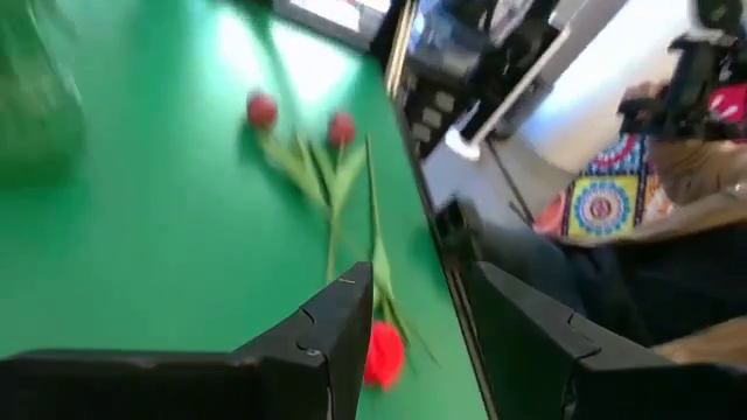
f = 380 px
1. After going 80 millimeters forward, am I still short of the red tulip at [385, 357]? Yes or no?
yes
2. What's the left-right separation from the fingertips to the green vase at [40, 104]? Tell me briefly.
For the green vase at [40, 104]: 215 millimeters to the left.
3. If I want the fingers aimed exactly at the red tulip at [385, 357], how do I shift them without going forward? Reply in plain English.
Needs 4 millimeters to the left and 142 millimeters down to point at the red tulip at [385, 357].
